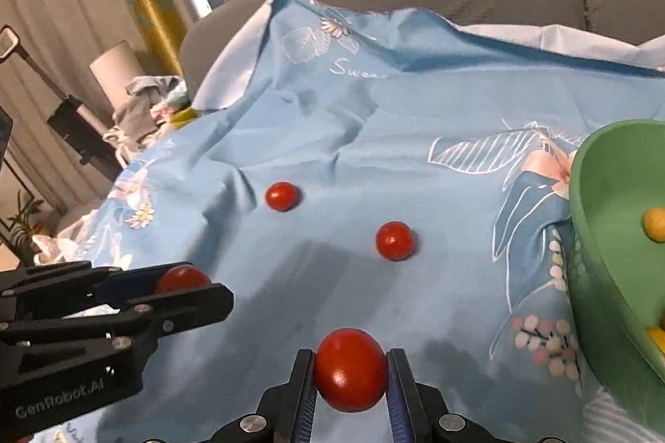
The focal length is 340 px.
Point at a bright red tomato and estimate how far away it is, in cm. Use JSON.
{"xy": [351, 362], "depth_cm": 10.6}
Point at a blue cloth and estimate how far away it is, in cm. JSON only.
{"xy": [422, 122], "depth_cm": 33.1}
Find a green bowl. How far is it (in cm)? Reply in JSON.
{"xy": [634, 167], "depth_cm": 16.5}
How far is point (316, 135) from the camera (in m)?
0.328
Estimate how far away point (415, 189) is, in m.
0.268
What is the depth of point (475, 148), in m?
0.248
